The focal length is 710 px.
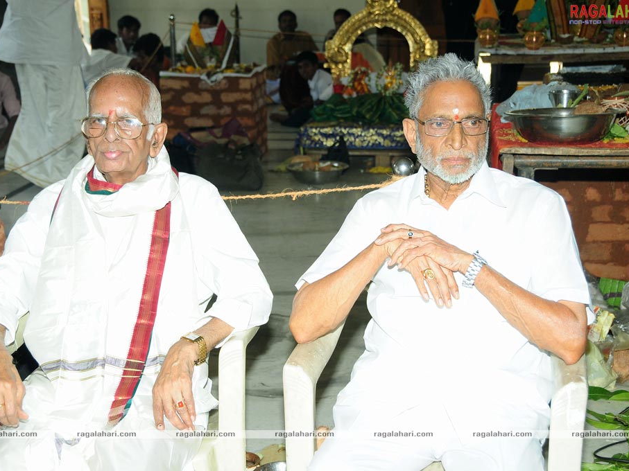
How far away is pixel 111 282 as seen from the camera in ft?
7.20

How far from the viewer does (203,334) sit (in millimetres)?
2098

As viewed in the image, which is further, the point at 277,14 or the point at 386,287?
the point at 277,14

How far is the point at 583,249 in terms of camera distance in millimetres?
4568

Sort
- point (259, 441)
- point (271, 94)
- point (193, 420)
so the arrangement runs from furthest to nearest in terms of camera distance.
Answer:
point (271, 94), point (259, 441), point (193, 420)

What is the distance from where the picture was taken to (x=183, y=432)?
2.05m

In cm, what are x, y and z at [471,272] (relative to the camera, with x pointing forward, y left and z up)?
(201, -44, -10)

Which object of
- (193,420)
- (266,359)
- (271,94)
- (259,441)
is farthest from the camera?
(271,94)

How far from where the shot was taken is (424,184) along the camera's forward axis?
7.66 ft

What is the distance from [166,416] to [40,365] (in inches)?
19.1

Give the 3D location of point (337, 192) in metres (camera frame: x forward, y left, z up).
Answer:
(7.32, -0.24, 0.44)

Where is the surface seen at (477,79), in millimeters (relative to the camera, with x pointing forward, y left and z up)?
(2245, -514, 494)

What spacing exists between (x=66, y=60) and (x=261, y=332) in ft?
13.9

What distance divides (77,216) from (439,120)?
1192 millimetres

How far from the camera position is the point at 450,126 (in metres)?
2.24

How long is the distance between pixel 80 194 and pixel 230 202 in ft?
14.4

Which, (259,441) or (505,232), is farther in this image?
(259,441)

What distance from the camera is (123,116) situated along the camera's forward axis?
2260 mm

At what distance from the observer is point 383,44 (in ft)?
37.1

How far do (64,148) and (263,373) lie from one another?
171 inches

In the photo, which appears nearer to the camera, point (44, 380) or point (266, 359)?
point (44, 380)

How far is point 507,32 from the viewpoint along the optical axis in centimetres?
1092

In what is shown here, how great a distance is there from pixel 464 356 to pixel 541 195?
1.78 ft
